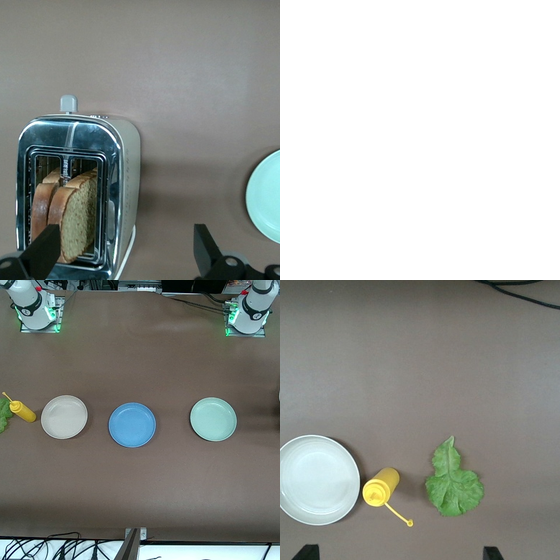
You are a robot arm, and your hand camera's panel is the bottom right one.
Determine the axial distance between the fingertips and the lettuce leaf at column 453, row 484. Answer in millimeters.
420
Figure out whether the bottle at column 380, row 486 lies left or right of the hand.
left
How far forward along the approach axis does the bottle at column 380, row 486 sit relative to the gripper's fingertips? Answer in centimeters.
29.5
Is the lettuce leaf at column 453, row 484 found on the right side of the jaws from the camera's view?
Yes
